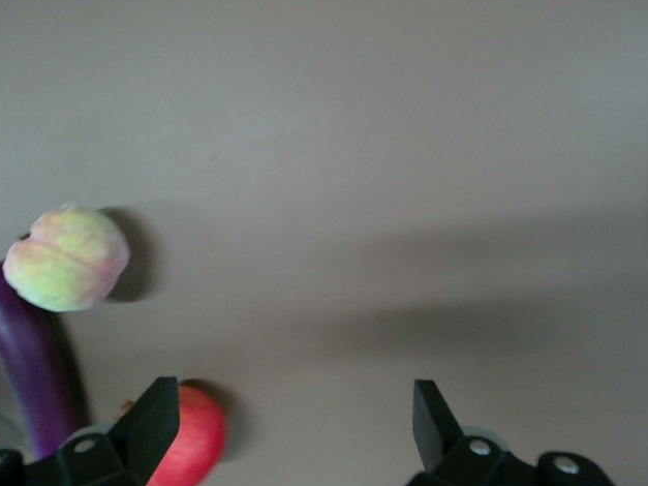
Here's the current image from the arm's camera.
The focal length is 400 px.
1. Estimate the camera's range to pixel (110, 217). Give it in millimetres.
331 millimetres.
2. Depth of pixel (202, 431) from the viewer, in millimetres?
293 millimetres.
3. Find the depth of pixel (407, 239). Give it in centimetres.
30.6 centimetres.
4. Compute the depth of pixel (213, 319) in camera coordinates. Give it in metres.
0.334 metres.
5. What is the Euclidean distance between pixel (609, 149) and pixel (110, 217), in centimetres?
38.8 centimetres.
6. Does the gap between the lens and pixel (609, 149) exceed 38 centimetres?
No.
